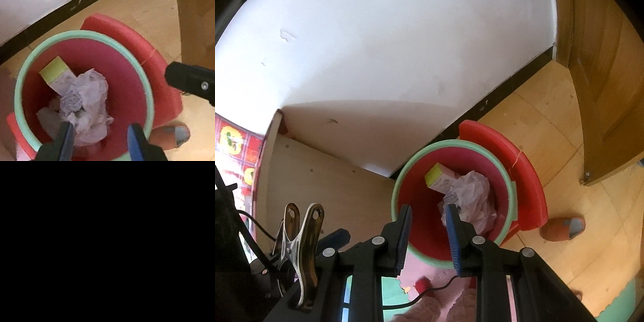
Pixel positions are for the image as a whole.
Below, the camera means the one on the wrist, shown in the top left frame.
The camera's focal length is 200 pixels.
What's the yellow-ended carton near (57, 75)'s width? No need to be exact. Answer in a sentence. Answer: The width of the yellow-ended carton near (57, 75) is 6 cm.
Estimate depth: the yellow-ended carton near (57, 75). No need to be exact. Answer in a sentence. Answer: The yellow-ended carton near (57, 75) sits 37 cm from the camera.
